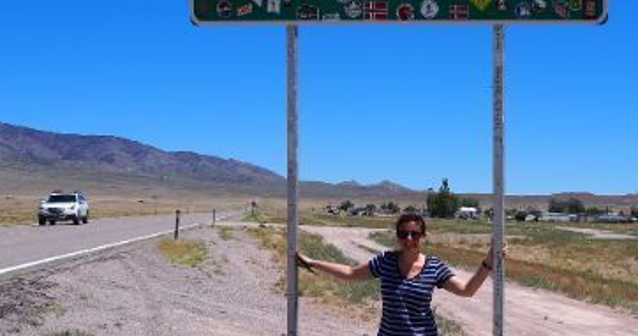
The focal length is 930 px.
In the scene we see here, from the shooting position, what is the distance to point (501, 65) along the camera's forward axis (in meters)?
5.47

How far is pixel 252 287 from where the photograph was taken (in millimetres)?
22273

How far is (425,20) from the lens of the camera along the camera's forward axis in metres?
5.44

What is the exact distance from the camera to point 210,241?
39087 millimetres

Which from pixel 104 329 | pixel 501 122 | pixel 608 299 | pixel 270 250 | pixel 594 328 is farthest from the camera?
pixel 270 250

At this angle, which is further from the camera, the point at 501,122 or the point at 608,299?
the point at 608,299

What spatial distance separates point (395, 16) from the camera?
5.49m

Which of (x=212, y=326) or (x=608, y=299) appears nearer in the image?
(x=212, y=326)

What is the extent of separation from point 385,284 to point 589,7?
2.00 meters

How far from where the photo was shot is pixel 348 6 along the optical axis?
5627 mm

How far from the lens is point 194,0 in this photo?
5.89 m

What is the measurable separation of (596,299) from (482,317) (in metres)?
8.77

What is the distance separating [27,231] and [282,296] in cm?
1953

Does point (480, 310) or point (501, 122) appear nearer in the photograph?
point (501, 122)

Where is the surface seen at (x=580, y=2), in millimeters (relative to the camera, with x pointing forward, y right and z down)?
(5199, 1494, -950)

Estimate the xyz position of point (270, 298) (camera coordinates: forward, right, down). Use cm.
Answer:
(2051, -103, 283)

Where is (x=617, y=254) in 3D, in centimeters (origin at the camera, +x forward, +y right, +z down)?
(6815, 2242, 651)

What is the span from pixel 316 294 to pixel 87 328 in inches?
401

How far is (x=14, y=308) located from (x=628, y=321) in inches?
696

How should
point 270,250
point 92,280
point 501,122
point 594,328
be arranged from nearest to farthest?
point 501,122, point 92,280, point 594,328, point 270,250

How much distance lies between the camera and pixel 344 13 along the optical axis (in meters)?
5.63

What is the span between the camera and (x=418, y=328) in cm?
539

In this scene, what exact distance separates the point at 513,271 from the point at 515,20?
123ft
